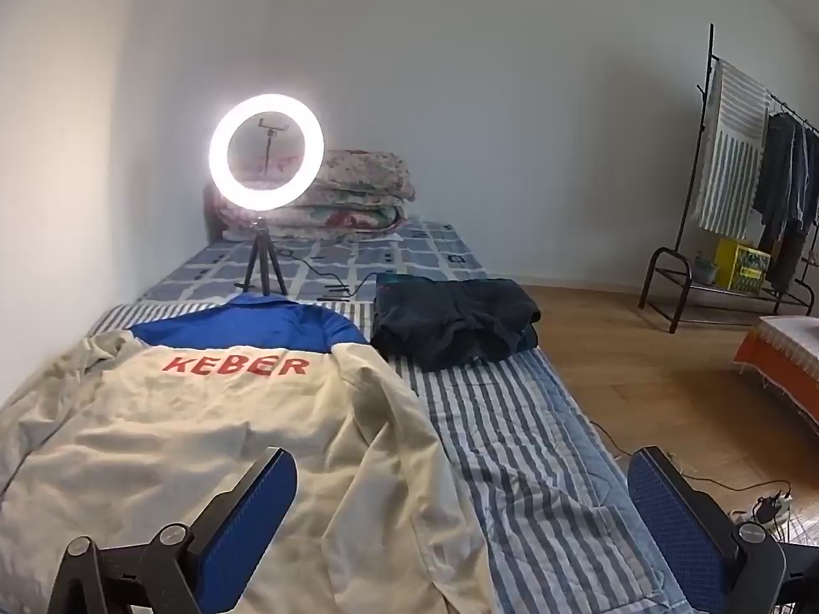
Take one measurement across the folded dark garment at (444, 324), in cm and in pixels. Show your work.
Real size: about 31.7 cm
Edge pixels: (372, 321), (533, 328)
Apparent size = sqrt((533 - 372)^2 + (328 - 321)^2) = 161 px
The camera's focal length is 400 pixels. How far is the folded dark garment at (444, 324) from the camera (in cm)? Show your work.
Distance = focal length * real size / apparent size = 400 * 31.7 / 161 = 78.8 cm
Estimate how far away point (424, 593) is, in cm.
30.5
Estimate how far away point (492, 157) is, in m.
1.863
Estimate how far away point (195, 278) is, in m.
0.935
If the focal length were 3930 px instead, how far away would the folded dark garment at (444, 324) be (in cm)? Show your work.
Distance = focal length * real size / apparent size = 3930 * 31.7 / 161 = 773.8 cm
